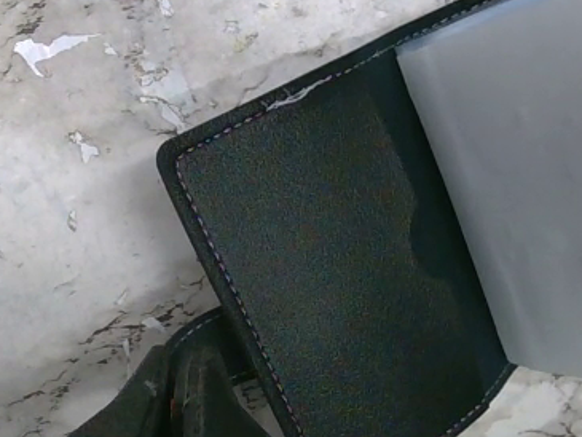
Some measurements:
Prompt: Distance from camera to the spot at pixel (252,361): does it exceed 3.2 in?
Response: yes

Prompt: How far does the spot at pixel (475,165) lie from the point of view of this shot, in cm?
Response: That's 17.9 cm.

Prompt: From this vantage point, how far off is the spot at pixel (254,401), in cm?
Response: About 18.0 cm from the camera.

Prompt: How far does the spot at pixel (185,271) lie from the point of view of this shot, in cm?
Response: Roughly 18.7 cm.

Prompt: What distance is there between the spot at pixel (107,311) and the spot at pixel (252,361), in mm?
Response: Straight line: 48 mm.

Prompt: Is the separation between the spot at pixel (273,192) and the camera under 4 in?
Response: no

